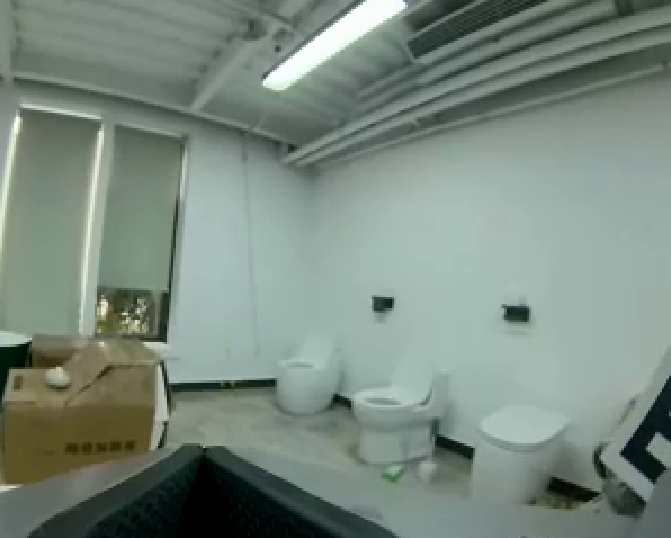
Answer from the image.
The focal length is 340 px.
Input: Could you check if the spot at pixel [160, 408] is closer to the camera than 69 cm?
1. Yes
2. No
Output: 2
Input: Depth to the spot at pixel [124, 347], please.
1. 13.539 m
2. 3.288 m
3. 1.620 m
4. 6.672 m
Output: 3
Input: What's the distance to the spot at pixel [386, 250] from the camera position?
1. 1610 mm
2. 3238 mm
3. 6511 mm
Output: 2
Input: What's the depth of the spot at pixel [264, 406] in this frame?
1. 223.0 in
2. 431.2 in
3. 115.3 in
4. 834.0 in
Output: 3
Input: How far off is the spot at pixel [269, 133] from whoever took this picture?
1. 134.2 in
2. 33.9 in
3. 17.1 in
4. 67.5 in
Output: 1
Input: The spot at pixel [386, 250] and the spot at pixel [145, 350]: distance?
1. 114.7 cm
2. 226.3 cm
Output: 2
